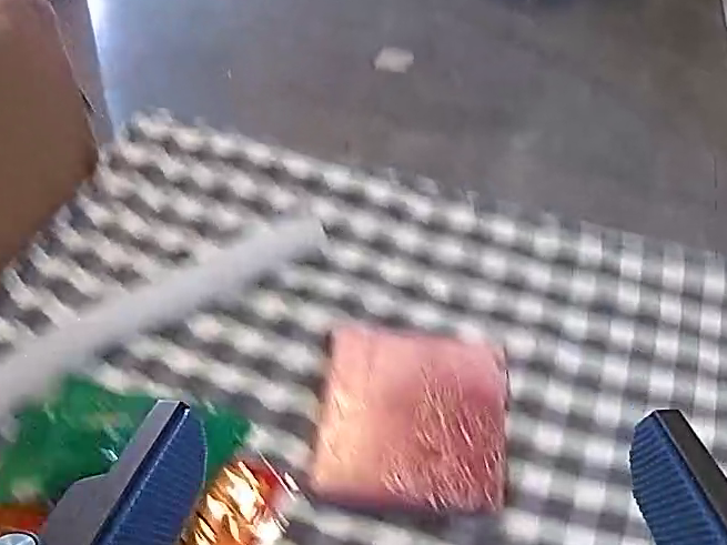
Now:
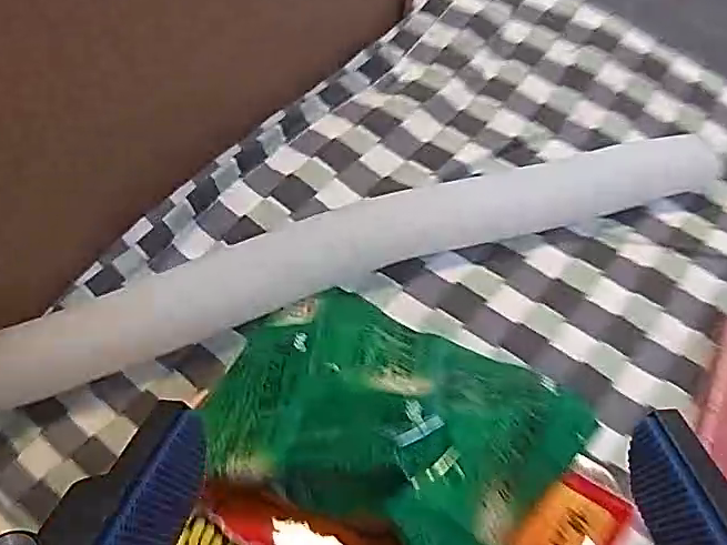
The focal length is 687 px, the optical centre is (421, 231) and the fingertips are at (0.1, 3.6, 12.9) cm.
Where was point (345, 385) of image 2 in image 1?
[78, 433]
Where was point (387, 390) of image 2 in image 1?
[101, 430]
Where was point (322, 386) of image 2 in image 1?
[64, 437]
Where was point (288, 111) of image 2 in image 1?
[19, 259]
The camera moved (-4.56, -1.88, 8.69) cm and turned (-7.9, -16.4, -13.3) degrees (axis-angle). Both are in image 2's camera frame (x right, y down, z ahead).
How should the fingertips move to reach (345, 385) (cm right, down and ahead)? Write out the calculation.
In image 1: (78, 433)
Lens distortion: too large to triangulate
Estimated depth: about 15.0 cm
Right of the camera = (x - centre x) * depth / focal length = (345 - 421) * 15.0 / 687 = -1.7 cm
Down from the camera = (y - centre y) * depth / focal length = (385 - 231) * 15.0 / 687 = 3.4 cm
From the fingertips = (right, down, depth) - fingertips = (-1.7, 3.4, 15.0) - (0.1, 3.6, 12.9) = (-1.8, -0.2, 2.1) cm
Would closing now pinch that exact spot? no
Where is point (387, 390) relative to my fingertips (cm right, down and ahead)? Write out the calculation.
In image 1: (101, 430)
Lens distortion: too large to triangulate
Estimated depth: about 14.8 cm
Right of the camera = (x - centre x) * depth / focal length = (387 - 421) * 14.8 / 687 = -0.7 cm
Down from the camera = (y - centre y) * depth / focal length = (390 - 231) * 14.8 / 687 = 3.4 cm
From the fingertips = (right, down, depth) - fingertips = (-0.7, 3.4, 14.8) - (0.1, 3.6, 12.9) = (-0.8, -0.2, 1.9) cm
Would closing now pinch that exact spot? no
